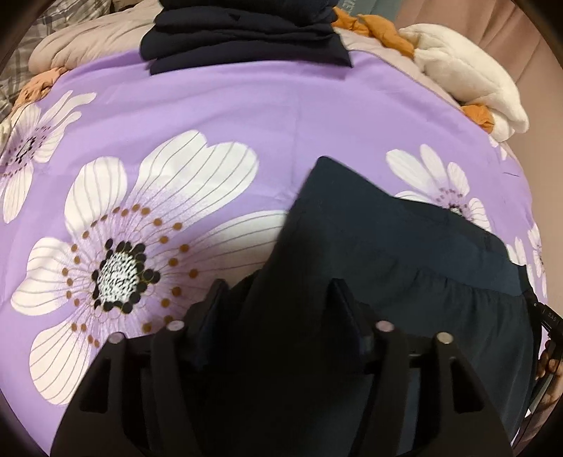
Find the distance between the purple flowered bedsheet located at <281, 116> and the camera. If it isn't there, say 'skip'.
Roughly 7.7 inches.
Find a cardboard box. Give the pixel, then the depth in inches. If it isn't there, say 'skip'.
skip
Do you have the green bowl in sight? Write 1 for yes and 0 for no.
0
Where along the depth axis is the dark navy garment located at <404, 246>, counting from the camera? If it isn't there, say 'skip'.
5.6 inches, roughly.
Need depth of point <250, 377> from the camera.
Approximately 3.6 inches.
